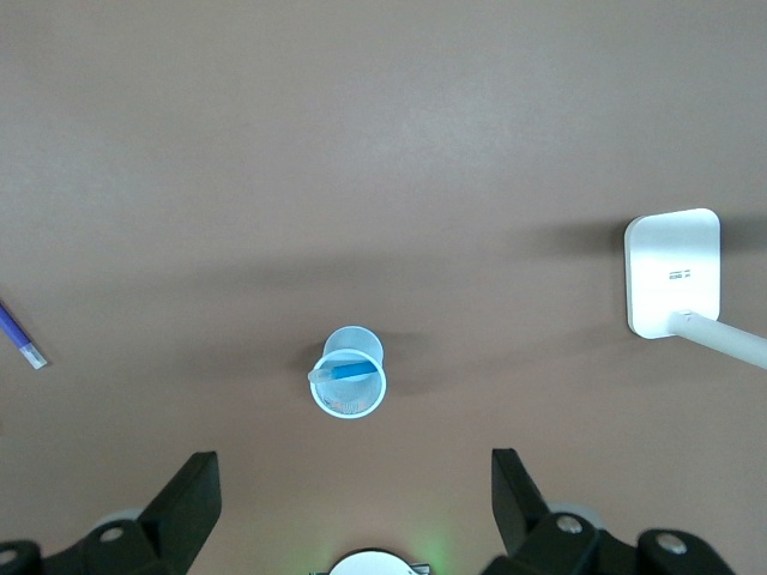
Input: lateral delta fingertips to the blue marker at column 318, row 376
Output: 2.7 inches to the left.
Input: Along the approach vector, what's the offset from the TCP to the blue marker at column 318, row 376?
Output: Approximately 15.3 inches.
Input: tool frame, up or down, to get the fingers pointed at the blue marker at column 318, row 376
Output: Down.
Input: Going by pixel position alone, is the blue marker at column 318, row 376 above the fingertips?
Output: Yes.
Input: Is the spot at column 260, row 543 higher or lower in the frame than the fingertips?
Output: Lower.
